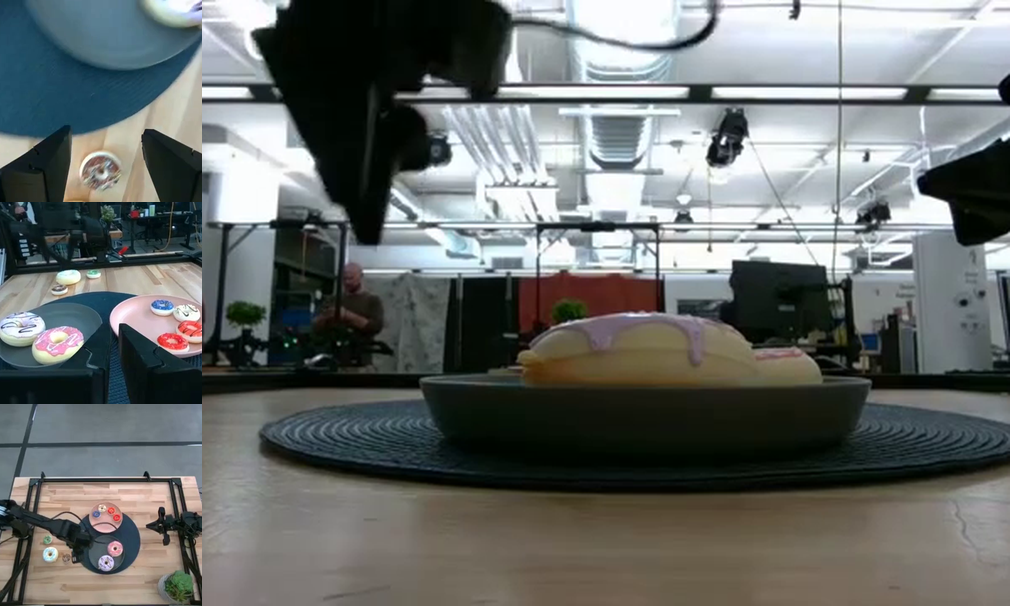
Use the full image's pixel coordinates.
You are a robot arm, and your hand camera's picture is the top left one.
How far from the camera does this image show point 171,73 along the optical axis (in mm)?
210

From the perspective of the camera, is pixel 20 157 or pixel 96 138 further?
pixel 96 138

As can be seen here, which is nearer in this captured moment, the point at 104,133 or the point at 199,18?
the point at 199,18

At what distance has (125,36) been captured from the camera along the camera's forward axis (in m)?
0.17

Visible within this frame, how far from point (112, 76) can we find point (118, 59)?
3.4 centimetres

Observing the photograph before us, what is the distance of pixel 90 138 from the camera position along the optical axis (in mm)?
216

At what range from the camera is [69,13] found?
16.0cm

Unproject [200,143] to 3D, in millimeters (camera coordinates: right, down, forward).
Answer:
(127, 55, 238)

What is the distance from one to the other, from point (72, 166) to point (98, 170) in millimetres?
34

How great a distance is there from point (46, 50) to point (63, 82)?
0.119 ft

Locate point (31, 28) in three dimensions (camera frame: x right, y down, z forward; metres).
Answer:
(-0.069, -0.072, 0.177)

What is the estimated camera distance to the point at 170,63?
20.7 centimetres

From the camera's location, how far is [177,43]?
0.17m

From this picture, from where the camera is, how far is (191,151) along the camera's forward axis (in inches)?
2.96

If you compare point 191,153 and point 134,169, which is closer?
point 191,153

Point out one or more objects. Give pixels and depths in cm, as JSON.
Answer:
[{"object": "tan donut", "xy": [101, 169], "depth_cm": 20.9}]

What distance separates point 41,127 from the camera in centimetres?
20.2

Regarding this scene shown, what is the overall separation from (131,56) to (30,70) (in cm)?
10.3
